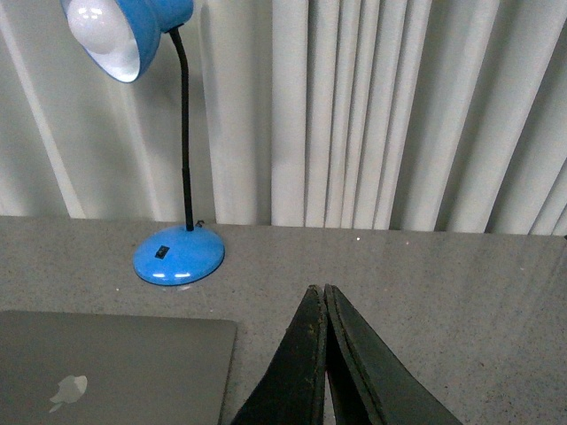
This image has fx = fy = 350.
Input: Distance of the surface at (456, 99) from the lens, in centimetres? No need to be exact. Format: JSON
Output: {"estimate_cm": 50}
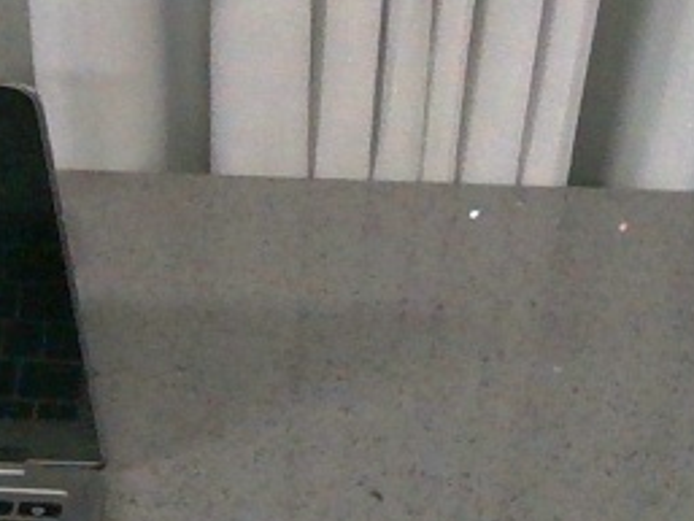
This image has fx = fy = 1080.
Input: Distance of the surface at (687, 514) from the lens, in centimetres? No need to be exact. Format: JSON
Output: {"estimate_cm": 46}
